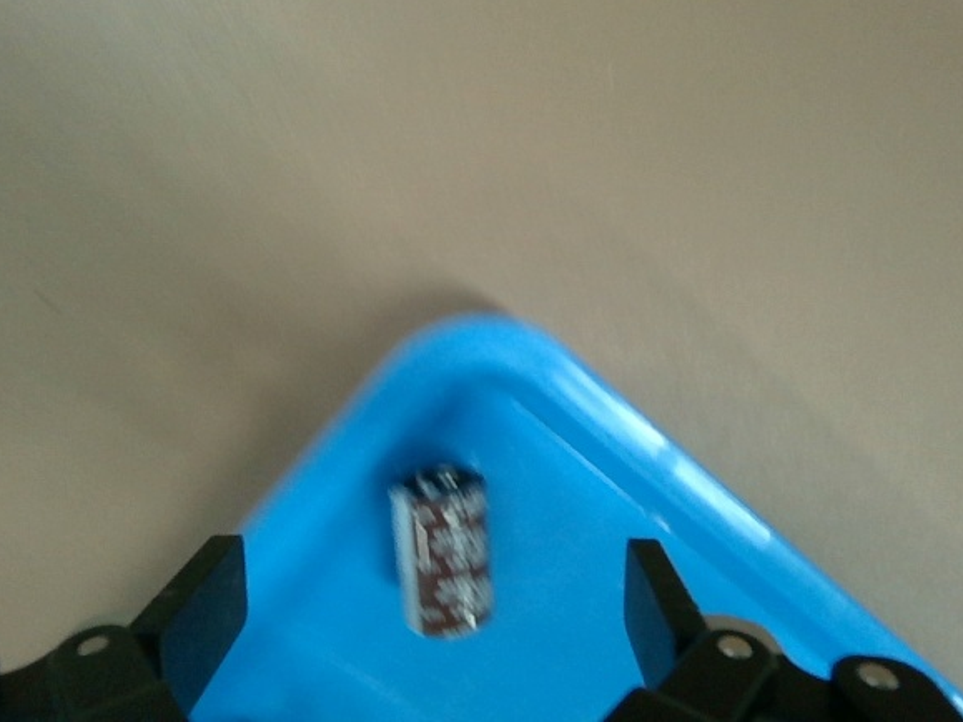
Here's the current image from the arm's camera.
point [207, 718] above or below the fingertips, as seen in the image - below
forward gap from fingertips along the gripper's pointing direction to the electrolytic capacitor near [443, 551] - 26 mm
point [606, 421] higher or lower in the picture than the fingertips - higher
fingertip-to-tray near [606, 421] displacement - 48 mm to the right, then 33 mm up, then 26 mm forward
